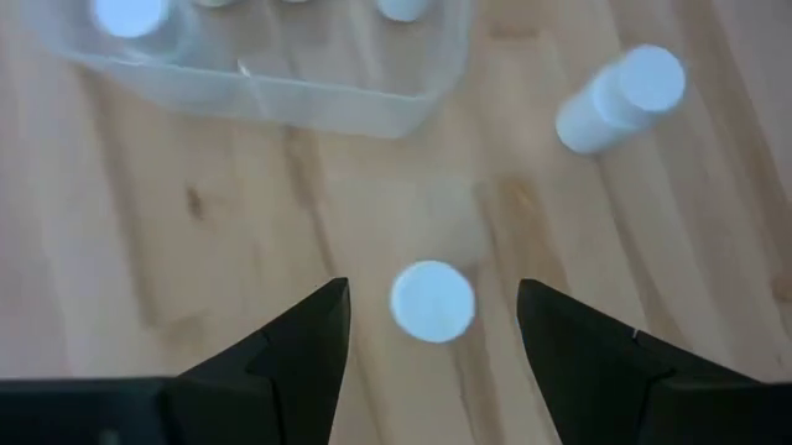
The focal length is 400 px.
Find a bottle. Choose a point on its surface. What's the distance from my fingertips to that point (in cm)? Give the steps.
Where the fingertips would meet: pixel (436, 297), depth ≈ 11.0 cm
Bottle: pixel (634, 92), depth ≈ 22.0 cm
Ahead = object depth - fingertip depth = 22.0 - 11.0 = 11.0 cm
Right of the fingertips ≈ 12.0 cm
Down from the fingertips ≈ -9.4 cm
Total distance = sqrt(ahead^2 + right^2 + down^2) = sqrt(11.0^2 + 12.0^2 + (-9.4)^2) = 18.8 cm
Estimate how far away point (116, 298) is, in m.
0.266
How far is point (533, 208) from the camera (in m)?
0.284
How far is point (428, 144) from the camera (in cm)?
28.4
